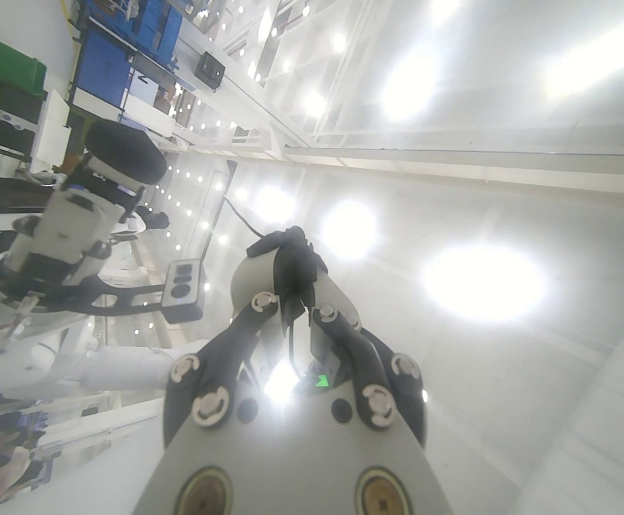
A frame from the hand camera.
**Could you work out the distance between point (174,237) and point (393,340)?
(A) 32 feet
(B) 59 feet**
A

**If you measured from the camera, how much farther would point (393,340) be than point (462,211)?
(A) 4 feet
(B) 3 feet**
B

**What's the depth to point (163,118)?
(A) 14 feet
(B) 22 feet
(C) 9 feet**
B

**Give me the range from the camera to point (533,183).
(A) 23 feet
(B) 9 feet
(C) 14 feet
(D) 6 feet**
C

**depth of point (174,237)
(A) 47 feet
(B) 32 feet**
B

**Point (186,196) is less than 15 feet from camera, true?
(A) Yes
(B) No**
B

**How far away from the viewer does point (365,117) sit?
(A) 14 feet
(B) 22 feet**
B

